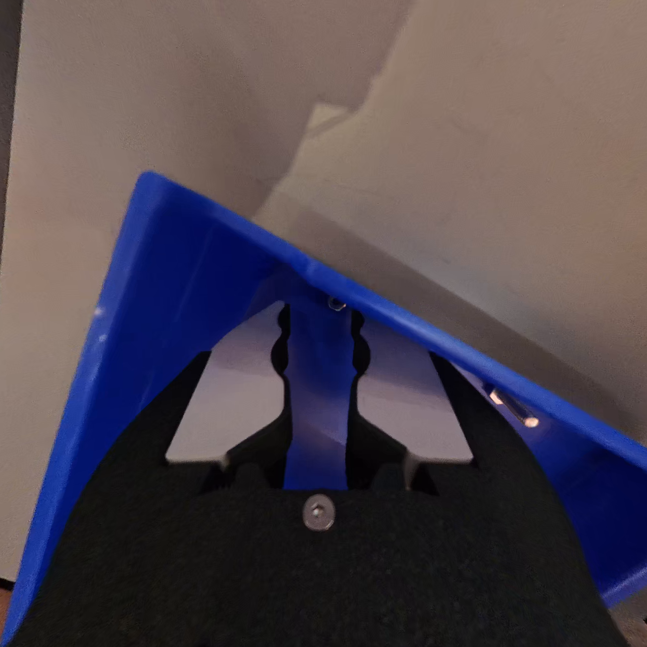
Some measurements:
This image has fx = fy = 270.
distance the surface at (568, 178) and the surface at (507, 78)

~5.6 cm.

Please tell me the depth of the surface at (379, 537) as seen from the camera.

~4.6 cm.

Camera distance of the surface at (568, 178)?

~13.5 cm.

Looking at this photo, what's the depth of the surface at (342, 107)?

~13.0 cm.

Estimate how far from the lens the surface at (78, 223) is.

~15.4 cm.

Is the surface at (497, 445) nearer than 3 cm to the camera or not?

No.

